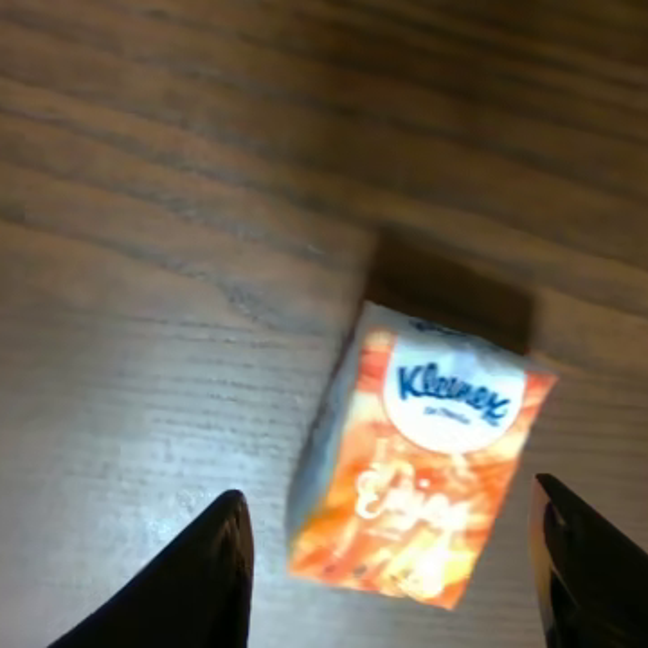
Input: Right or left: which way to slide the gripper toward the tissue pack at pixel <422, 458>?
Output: right
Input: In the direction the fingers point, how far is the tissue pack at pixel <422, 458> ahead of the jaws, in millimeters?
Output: 47 millimeters
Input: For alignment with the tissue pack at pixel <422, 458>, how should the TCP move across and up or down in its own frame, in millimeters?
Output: right by 12 millimeters; down by 20 millimeters
